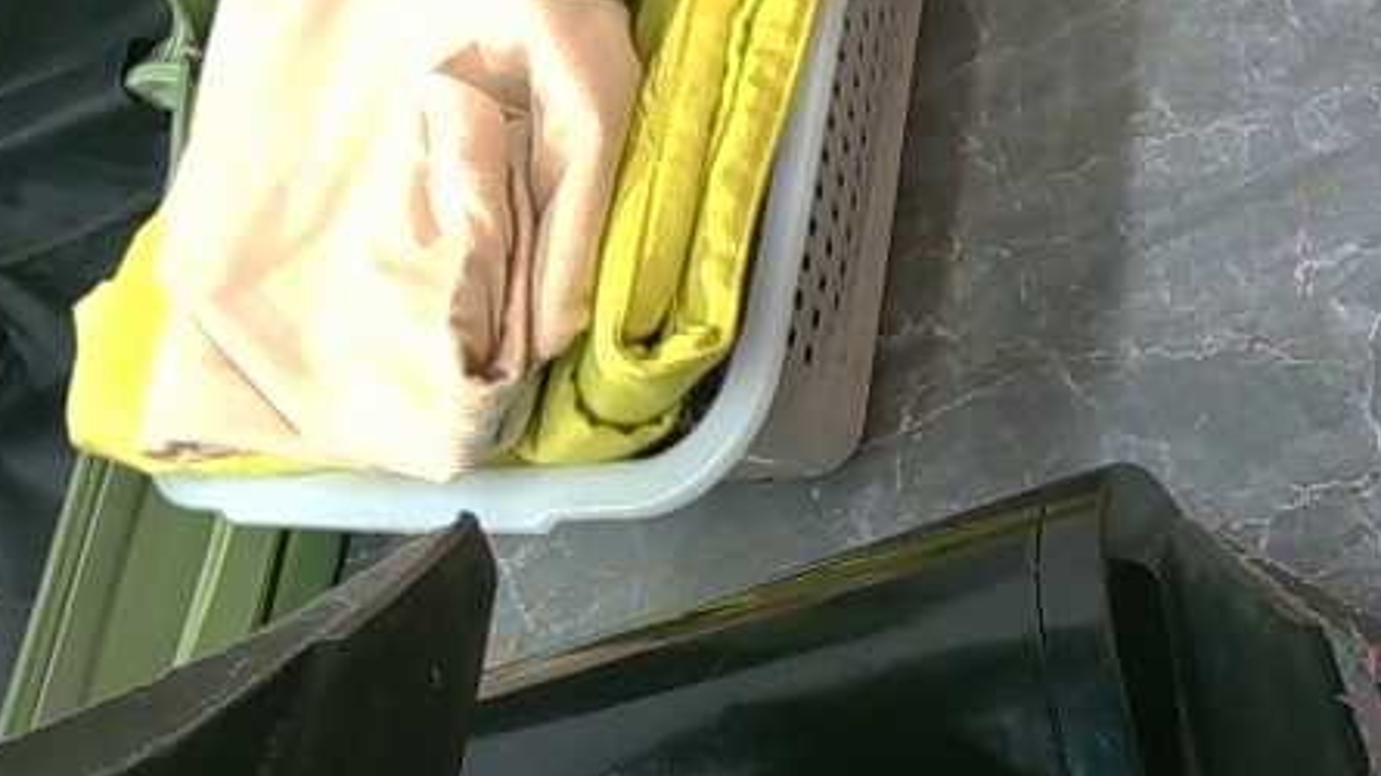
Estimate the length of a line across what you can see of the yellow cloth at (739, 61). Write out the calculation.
True size: about 3.4 cm
Edges: (660, 39), (797, 77)
Size in the image = sqrt((797 - 660)^2 + (77 - 39)^2) = 142 px
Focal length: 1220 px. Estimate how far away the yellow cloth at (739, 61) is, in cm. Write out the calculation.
Distance from the camera = focal length * true size / size in the image = 1220 * 3.4 / 142 = 29.2 cm
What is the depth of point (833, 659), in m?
0.151
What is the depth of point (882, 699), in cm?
14.5
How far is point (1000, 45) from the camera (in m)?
0.405
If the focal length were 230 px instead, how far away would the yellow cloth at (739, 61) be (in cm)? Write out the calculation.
Distance from the camera = focal length * true size / size in the image = 230 * 3.4 / 142 = 5.5 cm
